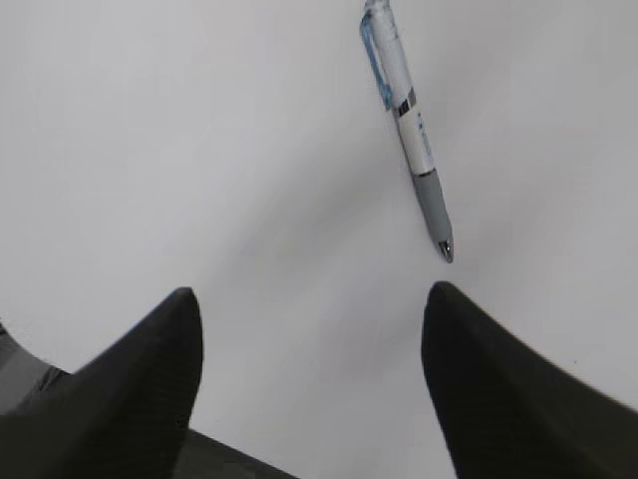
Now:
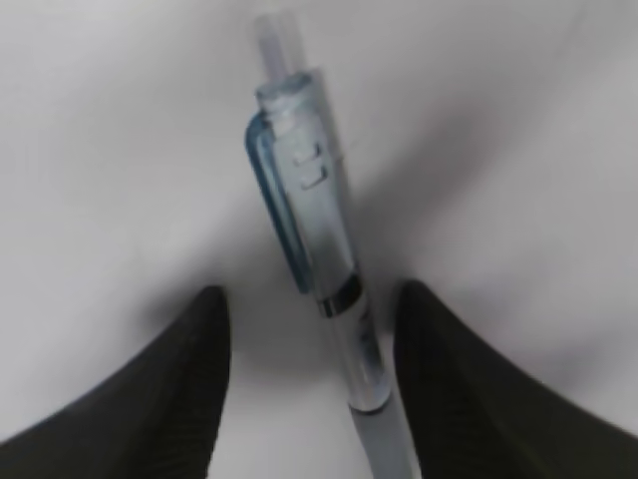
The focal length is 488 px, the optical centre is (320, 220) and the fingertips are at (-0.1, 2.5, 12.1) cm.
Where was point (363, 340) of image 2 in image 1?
[420, 127]
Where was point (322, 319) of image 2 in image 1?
[397, 122]
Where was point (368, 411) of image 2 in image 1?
[423, 174]
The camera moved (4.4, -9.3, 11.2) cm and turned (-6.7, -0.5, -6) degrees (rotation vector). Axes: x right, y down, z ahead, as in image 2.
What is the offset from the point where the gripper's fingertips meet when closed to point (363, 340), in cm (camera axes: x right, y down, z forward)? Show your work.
Match in image 1: (420, 127)
Lens distortion: small
Without the rotation = (420, 127) rotated by (6.7, 0.5, 6) degrees = (440, 78)
Shift in y = 78 - 340 = -262 px
Pixels from centre = 78 - 220 = -142 px
Depth = (focal length * move down - pixels from centre * move ahead) / shift = (488 * (-9.3) - (-142) * 11.2) / (-262) = (-4538.4 - (-1590.4)) / (-262) = -2948 / (-262) = 11.3 cm
Right of the camera = (x - centre x) * depth / focal length = (363 - 320) * 11.3 / 488 = 1.0 cm
Down from the camera = (y - centre y) * depth / focal length = (340 - 220) * 11.3 / 488 = 2.8 cm
From the fingertips = (right, down, depth) - fingertips = (1.0, 2.8, 11.3) - (-0.1, 2.5, 12.1) = (1.1, 0.3, -0.8) cm
Would the fingertips close on that exact spot? yes
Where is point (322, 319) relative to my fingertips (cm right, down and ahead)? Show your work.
Match in image 1: (397, 122)
Lens distortion: small
Without the rotation = (397, 122) rotated by (6.7, 0.5, 6) degrees = (417, 70)
Shift in y = 70 - 319 = -249 px
Pixels from centre = 70 - 220 = -150 px
Depth = (focal length * move down - pixels from centre * move ahead) / shift = (488 * (-9.3) - (-150) * 11.2) / (-249) = (-4538.4 - (-1680)) / (-249) = -2858.4 / (-249) = 11.5 cm
Right of the camera = (x - centre x) * depth / focal length = (322 - 320) * 11.5 / 488 = 0.0 cm
Down from the camera = (y - centre y) * depth / focal length = (319 - 220) * 11.5 / 488 = 2.3 cm
From the fingertips = (right, down, depth) - fingertips = (0.0, 2.3, 11.5) - (-0.1, 2.5, 12.1) = (0.1, -0.2, -0.6) cm
Would the fingertips close on that exact spot? yes
